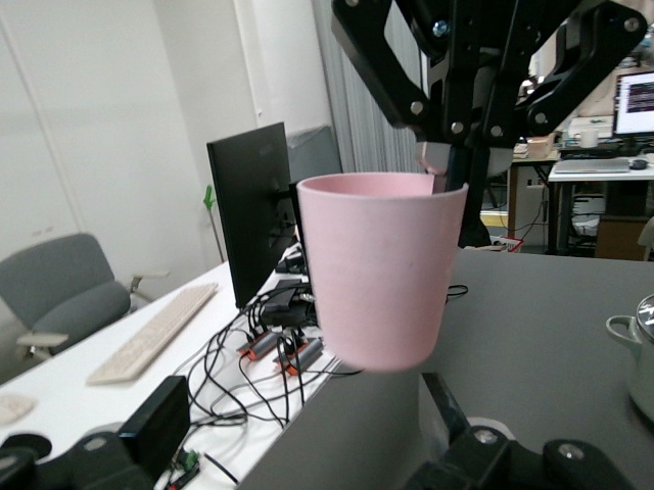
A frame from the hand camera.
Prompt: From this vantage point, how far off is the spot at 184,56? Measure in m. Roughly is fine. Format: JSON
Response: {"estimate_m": 2.33}

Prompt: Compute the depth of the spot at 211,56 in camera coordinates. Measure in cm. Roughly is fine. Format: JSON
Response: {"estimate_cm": 223}

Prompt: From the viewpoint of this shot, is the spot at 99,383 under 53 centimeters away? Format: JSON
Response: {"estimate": false}

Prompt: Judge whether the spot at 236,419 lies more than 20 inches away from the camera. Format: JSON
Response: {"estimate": true}

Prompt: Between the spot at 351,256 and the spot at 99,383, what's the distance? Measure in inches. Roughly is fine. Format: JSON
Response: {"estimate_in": 35}

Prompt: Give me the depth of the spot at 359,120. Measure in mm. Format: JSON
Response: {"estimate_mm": 2482}

